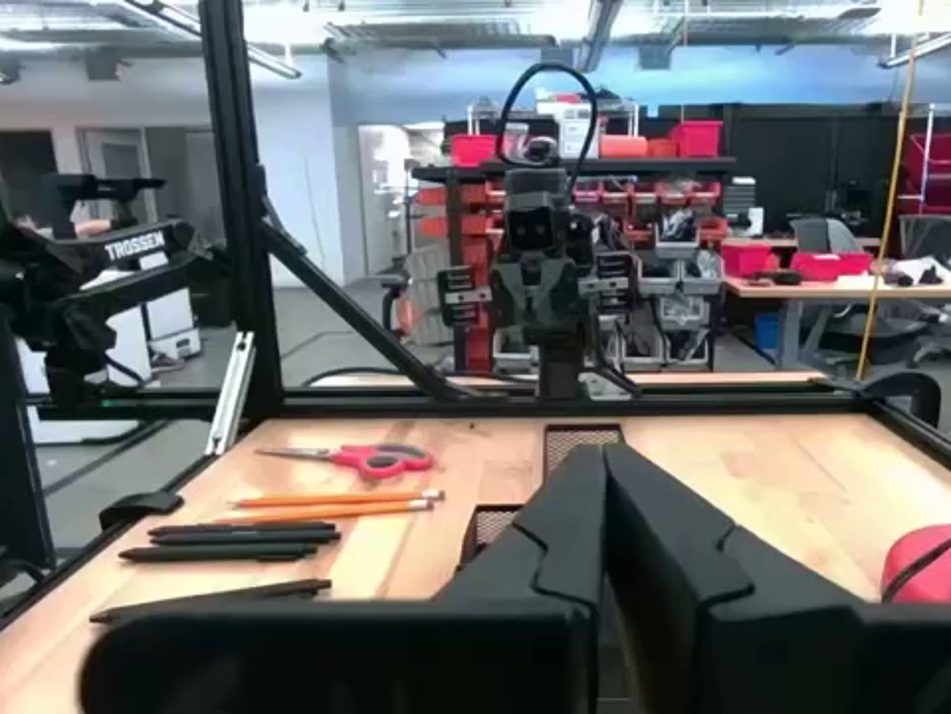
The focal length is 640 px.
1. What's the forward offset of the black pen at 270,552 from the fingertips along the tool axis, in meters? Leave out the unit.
0.293
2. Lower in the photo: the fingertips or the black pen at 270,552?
the black pen at 270,552
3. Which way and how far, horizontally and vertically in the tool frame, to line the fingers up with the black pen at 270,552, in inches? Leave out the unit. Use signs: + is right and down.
(-8.2, 9.5)
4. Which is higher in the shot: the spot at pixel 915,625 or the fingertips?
the fingertips
